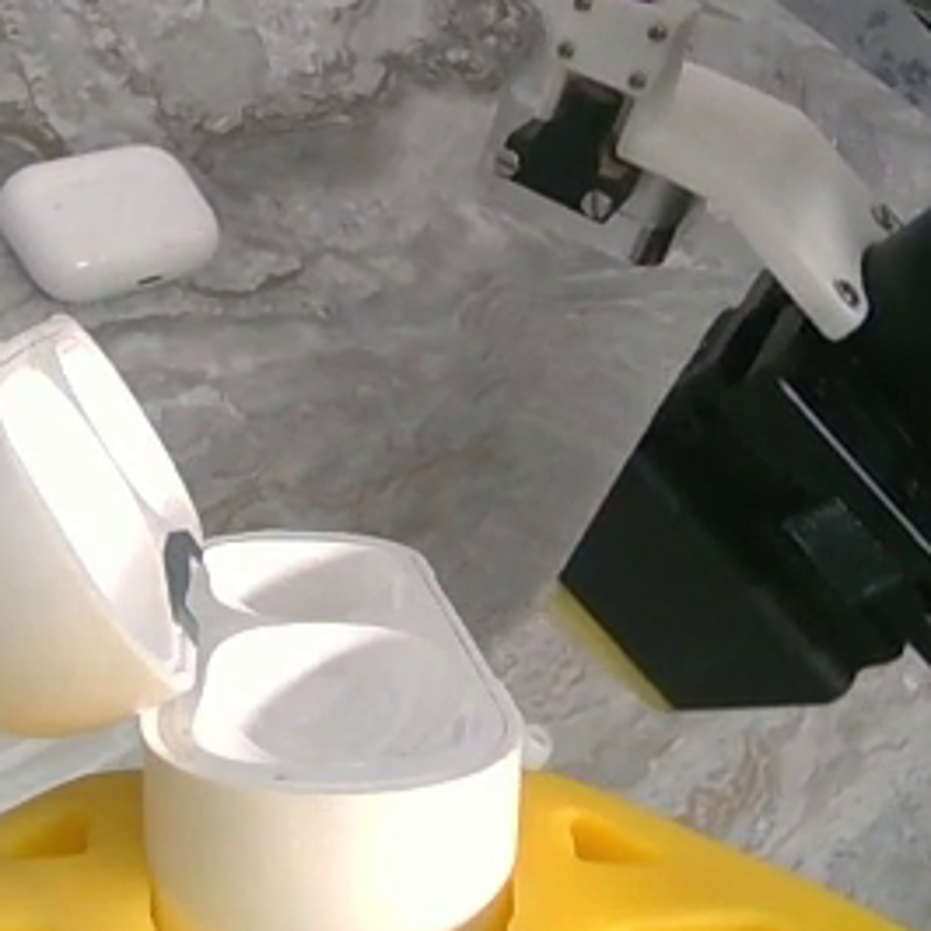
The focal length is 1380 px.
Estimate how far from the lens the white charging case at pixel (113, 222) is.
about 37.8 cm
Let's figure out how wide the white charging case at pixel (113, 222) is.
about 5.7 cm
